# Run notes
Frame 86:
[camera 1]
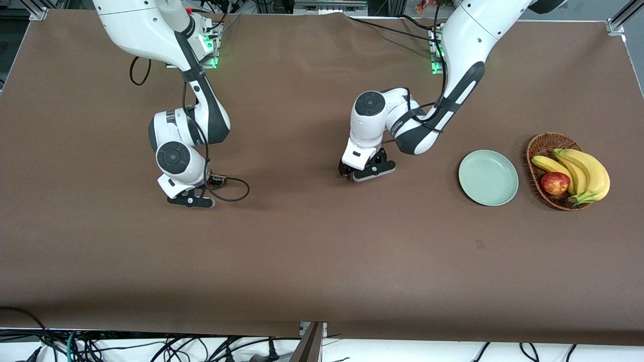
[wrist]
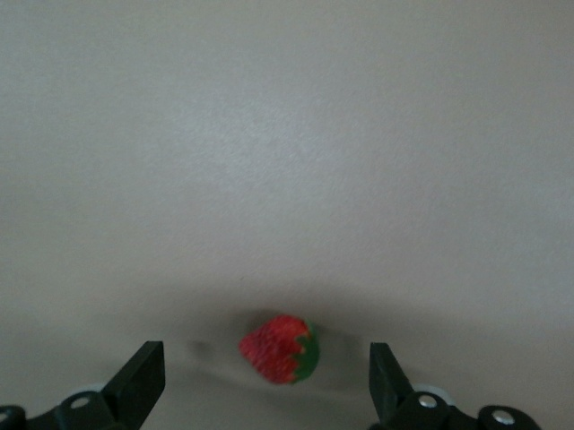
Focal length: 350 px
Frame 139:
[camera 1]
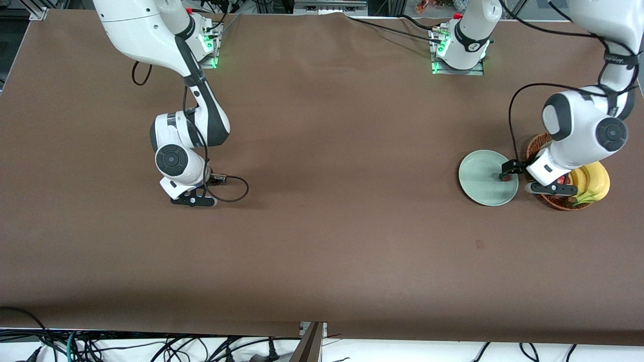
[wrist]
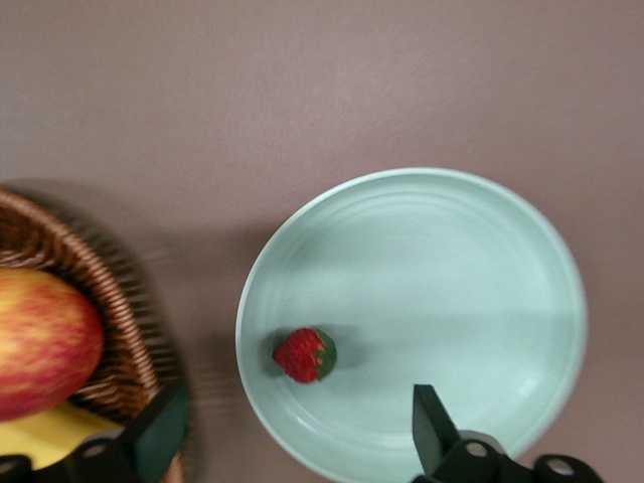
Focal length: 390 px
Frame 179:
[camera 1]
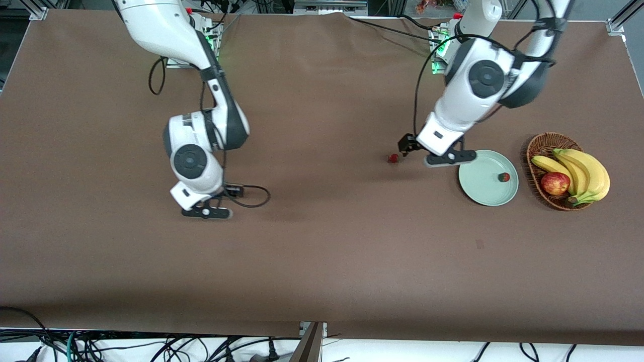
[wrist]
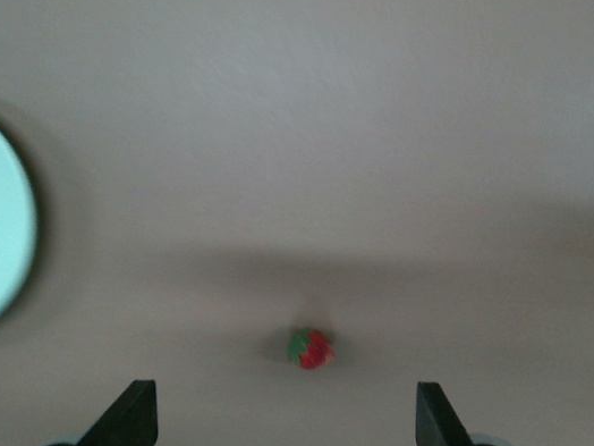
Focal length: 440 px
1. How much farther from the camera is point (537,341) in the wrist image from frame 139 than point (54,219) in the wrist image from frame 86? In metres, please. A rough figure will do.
0.06 m
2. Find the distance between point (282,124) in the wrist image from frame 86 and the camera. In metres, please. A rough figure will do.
0.18 m
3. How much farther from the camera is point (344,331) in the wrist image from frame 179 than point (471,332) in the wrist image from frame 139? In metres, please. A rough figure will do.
0.11 m
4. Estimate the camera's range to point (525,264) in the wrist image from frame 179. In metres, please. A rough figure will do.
0.35 m
